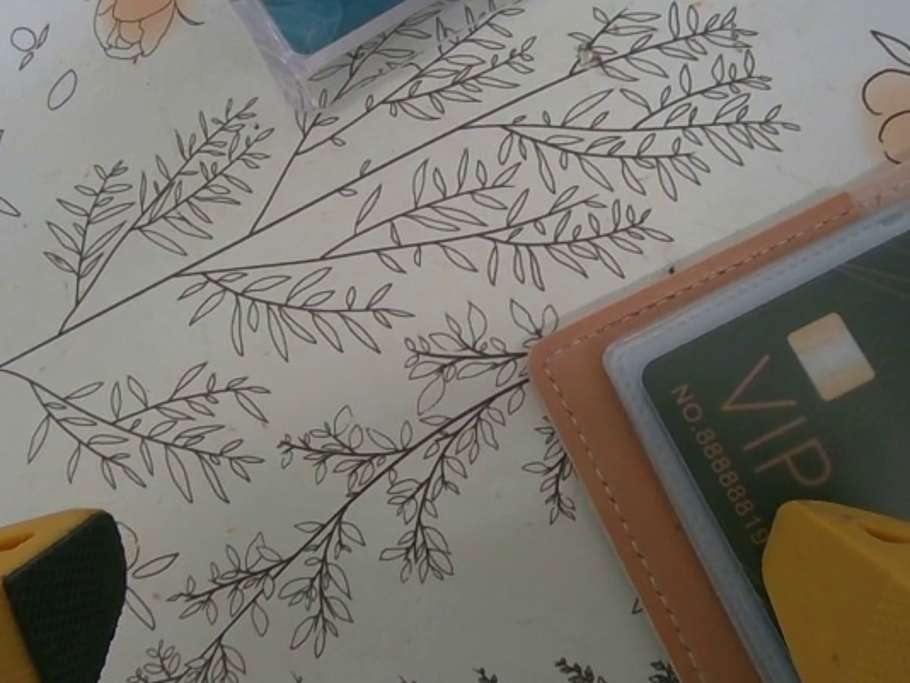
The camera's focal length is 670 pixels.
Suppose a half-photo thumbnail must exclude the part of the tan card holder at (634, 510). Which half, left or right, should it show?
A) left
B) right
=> A)
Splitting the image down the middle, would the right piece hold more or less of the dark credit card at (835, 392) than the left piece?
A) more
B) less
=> A)
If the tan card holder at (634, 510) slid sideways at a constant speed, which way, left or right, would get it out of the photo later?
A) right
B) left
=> B)
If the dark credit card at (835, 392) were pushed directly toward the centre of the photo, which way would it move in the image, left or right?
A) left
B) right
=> A)
